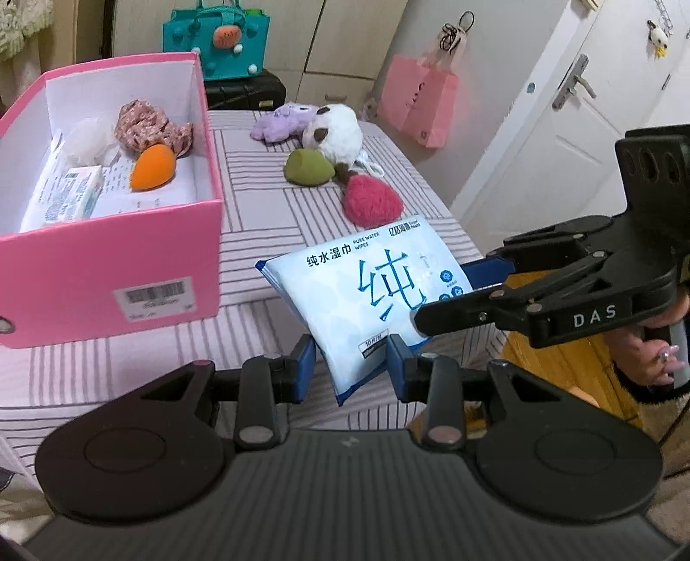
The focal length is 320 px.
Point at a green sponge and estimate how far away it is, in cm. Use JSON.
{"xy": [307, 168], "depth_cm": 33.3}
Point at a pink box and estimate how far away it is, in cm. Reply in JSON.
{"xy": [85, 266], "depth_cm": 12.2}
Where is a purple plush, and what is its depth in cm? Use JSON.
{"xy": [288, 121], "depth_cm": 37.7}
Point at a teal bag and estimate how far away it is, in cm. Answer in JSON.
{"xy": [228, 38], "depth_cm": 63.8}
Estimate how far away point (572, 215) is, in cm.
136.1
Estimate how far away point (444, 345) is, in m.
0.280
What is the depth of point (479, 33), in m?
0.753
